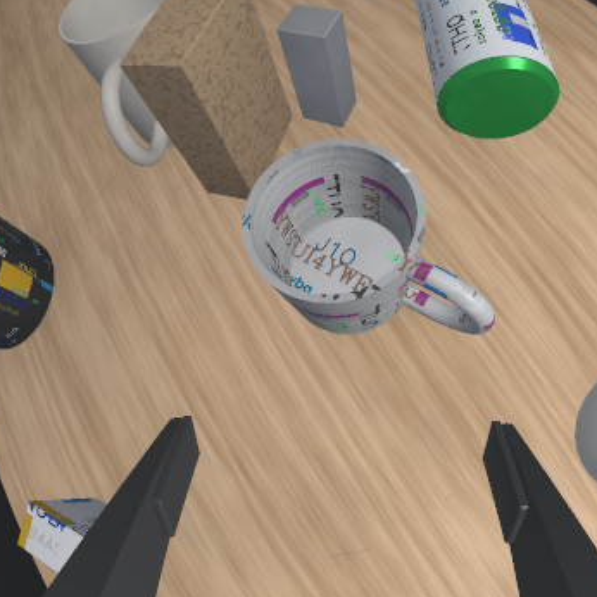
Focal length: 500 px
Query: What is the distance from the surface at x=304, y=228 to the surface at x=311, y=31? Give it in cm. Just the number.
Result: 9.8
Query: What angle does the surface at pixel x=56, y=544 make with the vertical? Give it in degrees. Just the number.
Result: 90
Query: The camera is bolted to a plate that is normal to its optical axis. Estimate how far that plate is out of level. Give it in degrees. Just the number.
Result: 22
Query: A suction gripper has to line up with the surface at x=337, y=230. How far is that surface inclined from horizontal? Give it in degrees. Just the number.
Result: 1
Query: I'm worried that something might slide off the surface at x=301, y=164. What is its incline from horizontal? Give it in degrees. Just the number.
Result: 85
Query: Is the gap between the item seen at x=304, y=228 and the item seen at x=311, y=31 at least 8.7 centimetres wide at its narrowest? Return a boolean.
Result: false
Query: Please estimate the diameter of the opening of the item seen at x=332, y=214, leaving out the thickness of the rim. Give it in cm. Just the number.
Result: 6.6
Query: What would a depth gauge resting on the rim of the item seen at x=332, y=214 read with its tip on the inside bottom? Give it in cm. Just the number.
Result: 5.8
